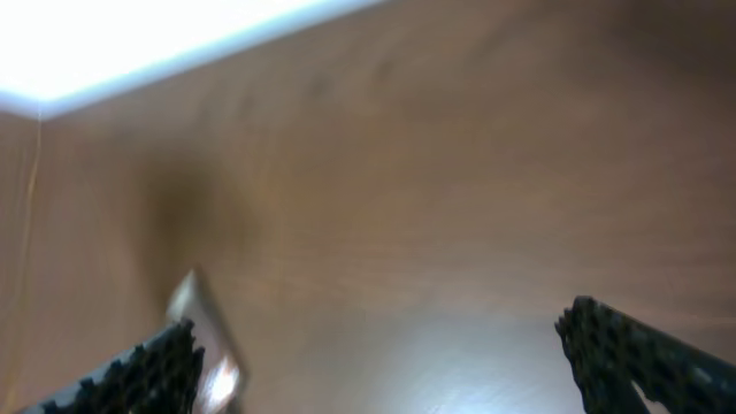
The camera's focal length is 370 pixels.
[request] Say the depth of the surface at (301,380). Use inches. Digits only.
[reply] 16.5
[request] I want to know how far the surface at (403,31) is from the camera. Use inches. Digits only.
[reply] 15.7
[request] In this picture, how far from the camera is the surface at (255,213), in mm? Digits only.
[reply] 474
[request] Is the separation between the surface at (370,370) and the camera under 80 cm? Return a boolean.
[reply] True
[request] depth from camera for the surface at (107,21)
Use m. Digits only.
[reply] 0.494
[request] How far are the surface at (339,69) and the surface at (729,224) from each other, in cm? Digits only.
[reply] 37.5
